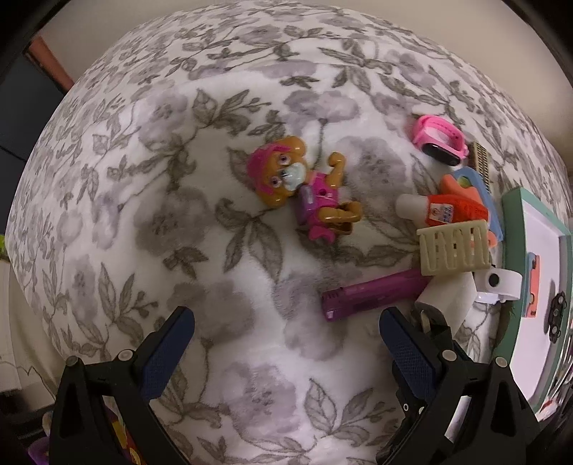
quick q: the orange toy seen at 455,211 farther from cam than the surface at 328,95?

No.

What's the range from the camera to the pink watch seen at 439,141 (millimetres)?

~139 mm.

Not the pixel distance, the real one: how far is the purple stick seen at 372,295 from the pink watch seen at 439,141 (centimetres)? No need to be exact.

~14 cm.

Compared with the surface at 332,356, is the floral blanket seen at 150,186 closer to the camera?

No.

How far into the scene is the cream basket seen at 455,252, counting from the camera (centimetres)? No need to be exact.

~10 cm.

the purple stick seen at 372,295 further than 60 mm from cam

Yes.

